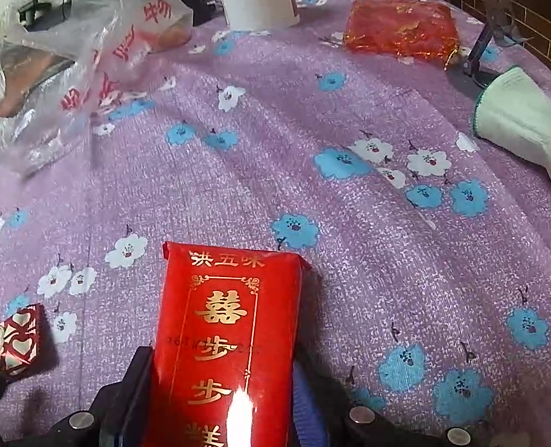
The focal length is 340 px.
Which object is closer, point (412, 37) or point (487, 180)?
point (487, 180)

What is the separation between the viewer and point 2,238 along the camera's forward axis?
0.200 meters

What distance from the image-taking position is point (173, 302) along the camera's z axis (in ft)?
0.359

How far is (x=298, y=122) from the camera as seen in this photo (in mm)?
205

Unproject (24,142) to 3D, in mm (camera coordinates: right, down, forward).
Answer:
(-217, -81, 236)

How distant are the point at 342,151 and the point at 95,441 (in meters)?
0.154

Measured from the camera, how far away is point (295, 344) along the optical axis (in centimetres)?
10.8

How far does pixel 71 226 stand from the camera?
0.192m

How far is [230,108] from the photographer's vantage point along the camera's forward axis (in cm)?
22.3

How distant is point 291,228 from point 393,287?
5.7 centimetres

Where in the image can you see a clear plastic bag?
(83, 63)

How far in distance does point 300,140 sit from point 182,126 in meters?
0.099

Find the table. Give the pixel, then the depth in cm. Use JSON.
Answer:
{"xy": [403, 273], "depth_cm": 13.4}

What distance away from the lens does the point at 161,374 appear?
0.094 m

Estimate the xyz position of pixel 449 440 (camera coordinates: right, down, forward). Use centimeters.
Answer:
(4.4, 4.9, 6.1)

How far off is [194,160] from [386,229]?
128 millimetres

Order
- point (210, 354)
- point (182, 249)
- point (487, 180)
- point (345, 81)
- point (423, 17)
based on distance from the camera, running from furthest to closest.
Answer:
1. point (423, 17)
2. point (345, 81)
3. point (487, 180)
4. point (182, 249)
5. point (210, 354)

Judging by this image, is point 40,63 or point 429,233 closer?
point 429,233

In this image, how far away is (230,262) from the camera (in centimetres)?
12.1
